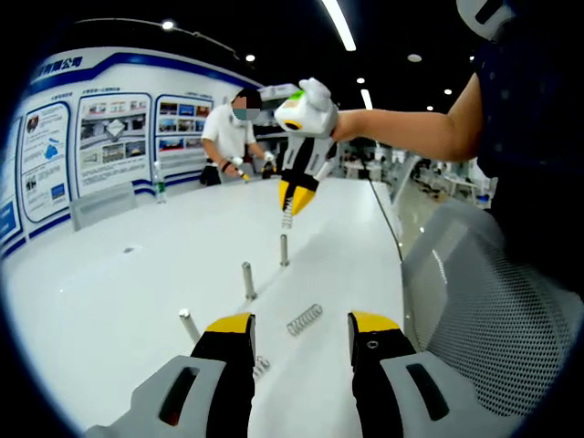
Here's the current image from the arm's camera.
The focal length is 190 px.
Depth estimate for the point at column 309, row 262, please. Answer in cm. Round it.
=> Depth: 36 cm.
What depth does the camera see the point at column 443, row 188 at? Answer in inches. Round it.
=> About 154 in.
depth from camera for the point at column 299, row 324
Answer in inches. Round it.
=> The camera is 8 in from the point at column 299, row 324.
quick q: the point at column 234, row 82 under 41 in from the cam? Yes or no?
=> No
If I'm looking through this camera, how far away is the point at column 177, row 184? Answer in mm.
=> Looks like 2044 mm.
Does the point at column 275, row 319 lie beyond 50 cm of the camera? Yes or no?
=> No
